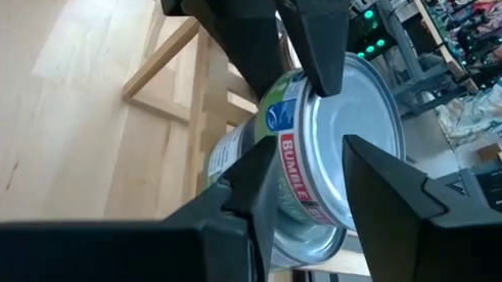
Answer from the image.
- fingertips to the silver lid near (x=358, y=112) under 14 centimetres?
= yes
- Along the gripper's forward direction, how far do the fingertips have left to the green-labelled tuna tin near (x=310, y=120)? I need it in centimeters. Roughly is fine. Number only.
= 3
